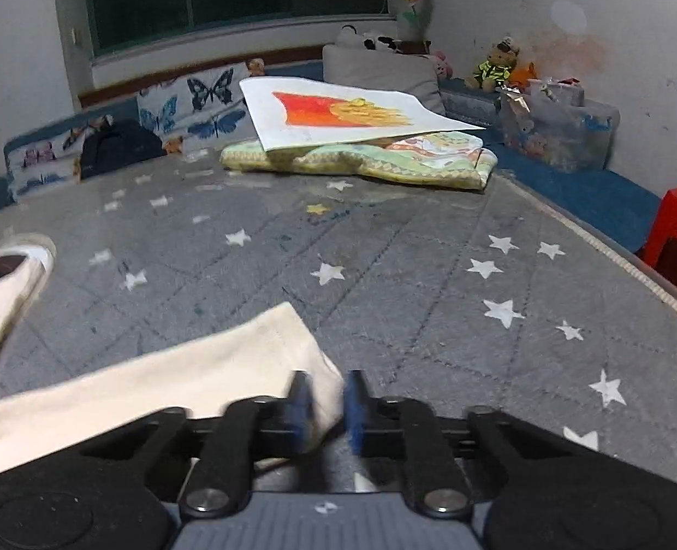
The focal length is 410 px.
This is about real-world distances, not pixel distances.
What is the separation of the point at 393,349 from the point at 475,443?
0.394 feet

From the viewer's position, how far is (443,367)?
0.610 ft

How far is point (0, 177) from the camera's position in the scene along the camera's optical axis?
1418mm

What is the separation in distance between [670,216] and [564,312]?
3.201 feet

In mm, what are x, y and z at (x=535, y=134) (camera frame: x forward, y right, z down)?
(1298, 724, -517)

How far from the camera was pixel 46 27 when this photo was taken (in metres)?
1.35

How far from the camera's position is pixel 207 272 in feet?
0.90

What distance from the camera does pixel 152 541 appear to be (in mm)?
42

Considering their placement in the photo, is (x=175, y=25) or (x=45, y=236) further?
(x=175, y=25)

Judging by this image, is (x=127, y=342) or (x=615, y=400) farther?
(x=127, y=342)

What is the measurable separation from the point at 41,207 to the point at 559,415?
642mm

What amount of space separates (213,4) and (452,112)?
173.7 cm

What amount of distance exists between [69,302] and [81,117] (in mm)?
1819

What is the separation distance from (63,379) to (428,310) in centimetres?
21.5

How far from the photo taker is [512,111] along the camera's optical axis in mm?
1374

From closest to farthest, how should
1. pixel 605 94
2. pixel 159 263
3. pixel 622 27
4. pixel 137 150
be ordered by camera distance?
pixel 159 263 < pixel 622 27 < pixel 605 94 < pixel 137 150

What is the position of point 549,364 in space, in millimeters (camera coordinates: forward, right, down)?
(179, 105, 44)

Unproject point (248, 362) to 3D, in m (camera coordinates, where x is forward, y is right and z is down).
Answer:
(0.173, -0.040, 0.039)

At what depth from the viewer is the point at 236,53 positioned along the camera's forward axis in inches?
86.71

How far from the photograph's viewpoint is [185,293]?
0.25 meters

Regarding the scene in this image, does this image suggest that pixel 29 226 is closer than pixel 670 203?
Yes

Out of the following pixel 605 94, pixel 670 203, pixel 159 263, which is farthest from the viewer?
pixel 605 94

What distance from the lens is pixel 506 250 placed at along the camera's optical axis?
271 millimetres
